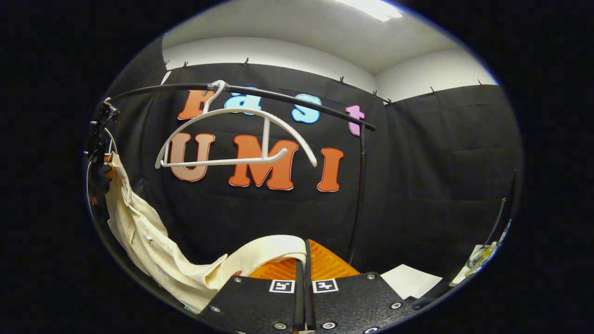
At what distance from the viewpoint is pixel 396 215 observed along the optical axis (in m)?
1.05

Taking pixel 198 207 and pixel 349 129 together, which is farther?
pixel 349 129

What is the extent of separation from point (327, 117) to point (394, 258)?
60.30 inches

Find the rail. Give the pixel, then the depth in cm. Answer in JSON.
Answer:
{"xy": [287, 99], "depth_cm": 32.3}

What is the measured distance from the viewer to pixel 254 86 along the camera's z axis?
0.85 m

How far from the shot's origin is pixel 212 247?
759 mm

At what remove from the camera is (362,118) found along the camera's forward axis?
108.6 centimetres

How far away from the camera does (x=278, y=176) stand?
36.47 inches

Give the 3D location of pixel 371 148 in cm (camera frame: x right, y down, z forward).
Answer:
(60.3, -20.4, 110.9)

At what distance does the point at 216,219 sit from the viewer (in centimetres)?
78.5

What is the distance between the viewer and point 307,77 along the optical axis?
3.200ft

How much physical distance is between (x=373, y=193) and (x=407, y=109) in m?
0.97

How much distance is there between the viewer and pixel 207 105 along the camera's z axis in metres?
0.23

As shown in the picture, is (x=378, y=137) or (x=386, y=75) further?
(x=386, y=75)

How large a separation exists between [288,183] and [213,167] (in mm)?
488

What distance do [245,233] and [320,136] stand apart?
89.1 cm

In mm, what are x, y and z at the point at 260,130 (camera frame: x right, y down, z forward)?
(-232, -286, 876)

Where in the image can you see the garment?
(153,250)

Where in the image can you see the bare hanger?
[236, 139]

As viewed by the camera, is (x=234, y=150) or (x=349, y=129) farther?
(x=349, y=129)
